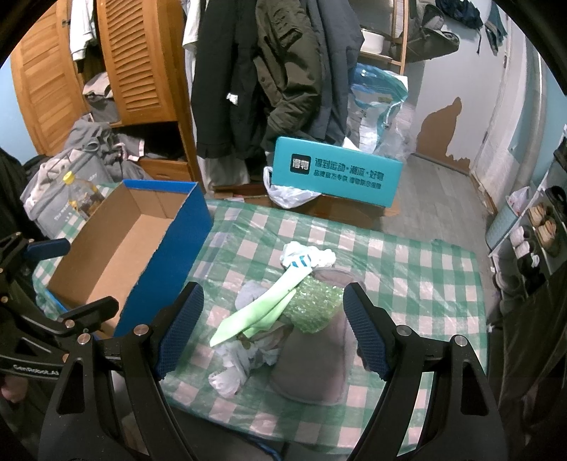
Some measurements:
[request] Which is the more distant of point (x=441, y=145) and point (x=299, y=171)? Return JSON.
[reply] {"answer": "point (x=441, y=145)"}
[request] Checking: how far is point (x=441, y=145) from point (x=370, y=387) in inches? Return JSON.
[reply] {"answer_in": 67.4}
[request] Of point (x=401, y=348) and point (x=370, y=387), which one is farther from the camera? Return JSON.
[reply] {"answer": "point (x=370, y=387)"}
